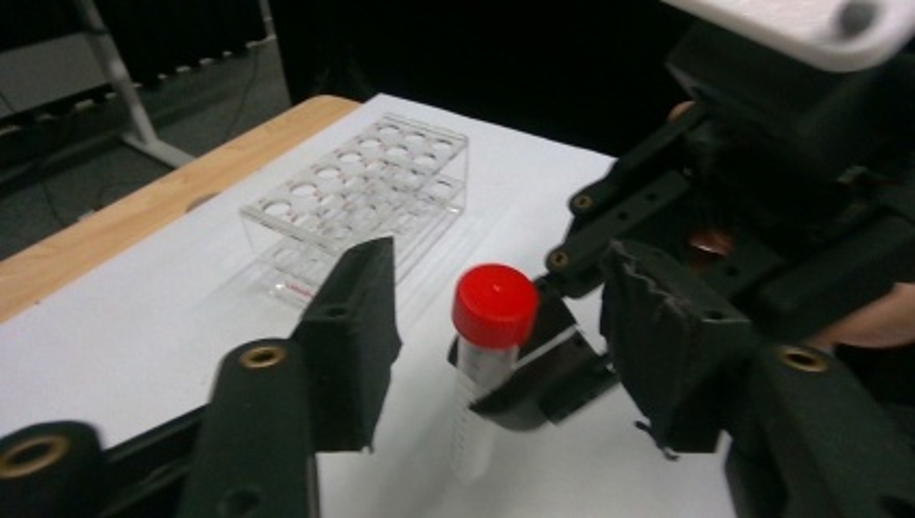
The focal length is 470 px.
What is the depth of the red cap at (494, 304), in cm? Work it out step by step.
Physical size ≈ 2.1 cm
Opposite edges: (488, 345), (501, 267)
Size in the image = √((501 − 488)² + (345 − 267)²) = 79 px
Distance = focal length × physical size / size in the image = 470 × 2.1 / 79 = 12.5 cm
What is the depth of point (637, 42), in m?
0.793
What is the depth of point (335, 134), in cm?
50.5
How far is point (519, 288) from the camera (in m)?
0.120
